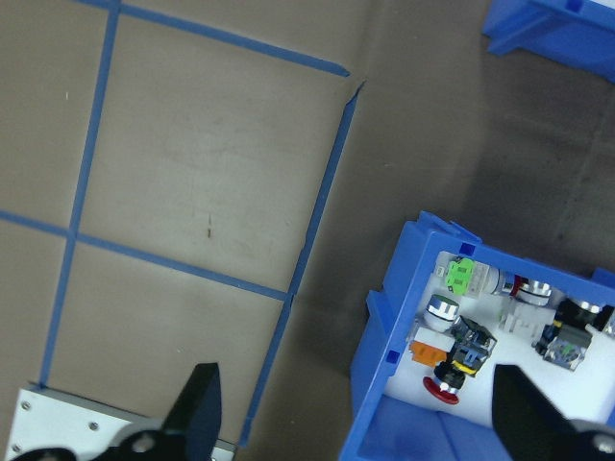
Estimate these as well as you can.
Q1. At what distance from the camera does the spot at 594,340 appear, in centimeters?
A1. 46.2cm

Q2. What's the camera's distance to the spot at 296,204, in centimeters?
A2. 45.5cm

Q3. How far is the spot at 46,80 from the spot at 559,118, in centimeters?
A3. 50.4cm

